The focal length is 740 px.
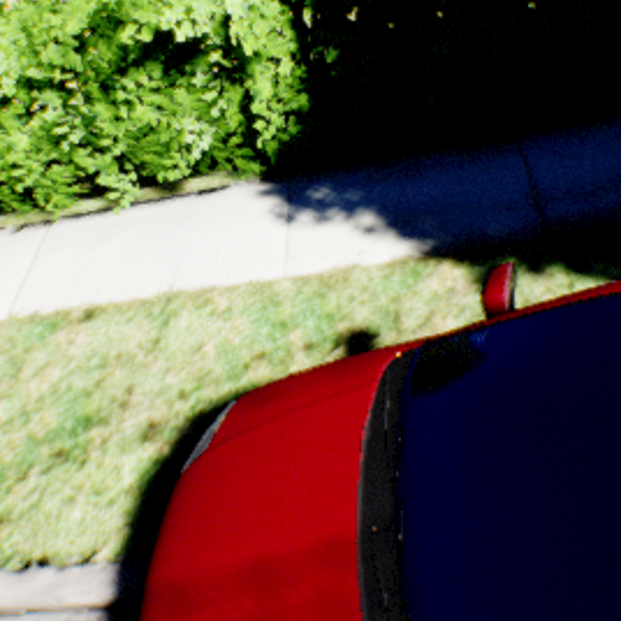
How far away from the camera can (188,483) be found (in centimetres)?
333

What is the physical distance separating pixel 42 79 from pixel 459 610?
474 centimetres

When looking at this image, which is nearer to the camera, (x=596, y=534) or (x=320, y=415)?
(x=596, y=534)

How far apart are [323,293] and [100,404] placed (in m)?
1.62

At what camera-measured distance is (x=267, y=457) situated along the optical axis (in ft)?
10.4

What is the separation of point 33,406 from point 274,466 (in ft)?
8.26

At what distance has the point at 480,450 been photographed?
2676 millimetres

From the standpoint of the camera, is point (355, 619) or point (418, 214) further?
point (418, 214)

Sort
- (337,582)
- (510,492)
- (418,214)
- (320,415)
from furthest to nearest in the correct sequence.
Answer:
(418,214) > (320,415) > (337,582) > (510,492)

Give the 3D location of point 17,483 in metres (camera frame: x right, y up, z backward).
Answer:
(-1.80, -1.01, -4.59)

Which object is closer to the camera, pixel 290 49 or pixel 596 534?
pixel 596 534

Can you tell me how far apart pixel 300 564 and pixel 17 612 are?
219 cm

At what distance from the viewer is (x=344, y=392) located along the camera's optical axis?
3.21 metres

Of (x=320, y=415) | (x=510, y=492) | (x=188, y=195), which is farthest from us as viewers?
(x=188, y=195)

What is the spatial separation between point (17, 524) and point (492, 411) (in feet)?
9.82

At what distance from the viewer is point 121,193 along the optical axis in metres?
6.42

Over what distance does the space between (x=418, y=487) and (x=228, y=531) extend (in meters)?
0.78

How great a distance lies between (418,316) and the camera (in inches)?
184

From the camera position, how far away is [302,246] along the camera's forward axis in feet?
17.6

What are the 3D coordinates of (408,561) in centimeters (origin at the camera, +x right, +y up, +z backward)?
(31, -81, -266)

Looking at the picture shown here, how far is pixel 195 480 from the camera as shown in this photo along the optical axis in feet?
10.8

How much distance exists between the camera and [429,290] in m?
4.80

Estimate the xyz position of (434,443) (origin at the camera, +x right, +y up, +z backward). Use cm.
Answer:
(44, -46, -283)
